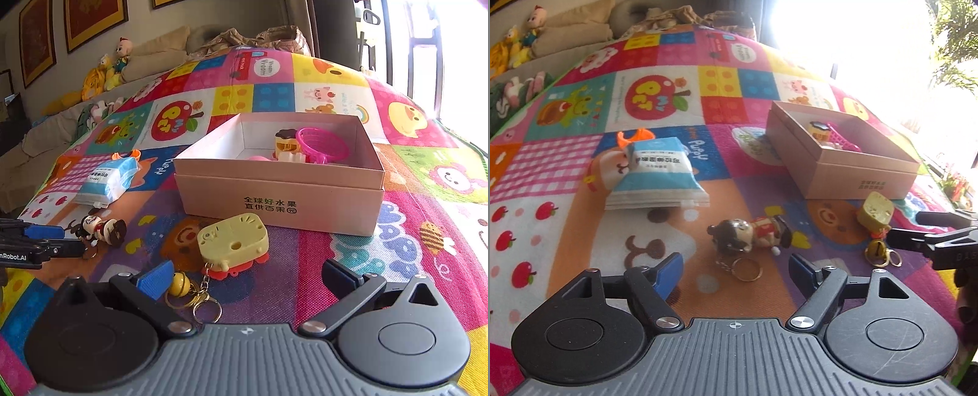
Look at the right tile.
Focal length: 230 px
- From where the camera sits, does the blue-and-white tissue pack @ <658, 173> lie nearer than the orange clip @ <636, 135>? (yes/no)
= Yes.
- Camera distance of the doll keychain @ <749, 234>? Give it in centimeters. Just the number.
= 18.0
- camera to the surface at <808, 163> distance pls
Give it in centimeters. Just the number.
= 25.7
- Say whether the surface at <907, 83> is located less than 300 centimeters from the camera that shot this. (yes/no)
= Yes.
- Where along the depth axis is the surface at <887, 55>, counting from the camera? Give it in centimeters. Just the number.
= 164.3
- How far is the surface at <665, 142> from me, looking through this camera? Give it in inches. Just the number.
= 9.9
